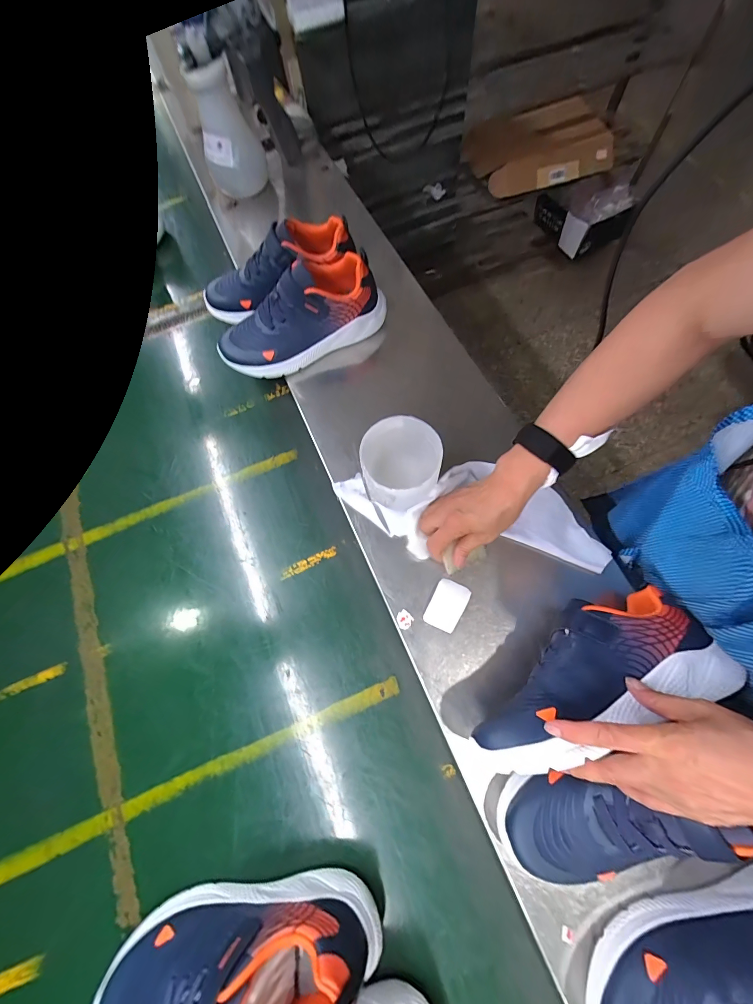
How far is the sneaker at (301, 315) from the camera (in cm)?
51.7
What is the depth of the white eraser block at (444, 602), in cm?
41.7
